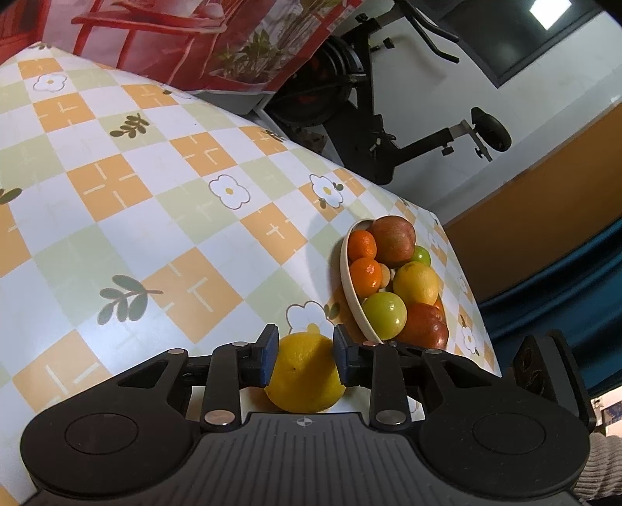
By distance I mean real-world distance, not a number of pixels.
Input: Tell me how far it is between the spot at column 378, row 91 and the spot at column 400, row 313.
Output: Between the spot at column 378, row 91 and the spot at column 400, row 313, the distance is 140.5 cm.
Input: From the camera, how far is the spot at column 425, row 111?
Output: Looking through the camera, the spot at column 425, row 111 is about 119.6 cm away.
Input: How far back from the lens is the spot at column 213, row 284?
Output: In this image, the depth of the spot at column 213, row 284 is roughly 20.8 cm.
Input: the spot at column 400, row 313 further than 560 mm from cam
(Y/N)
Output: N
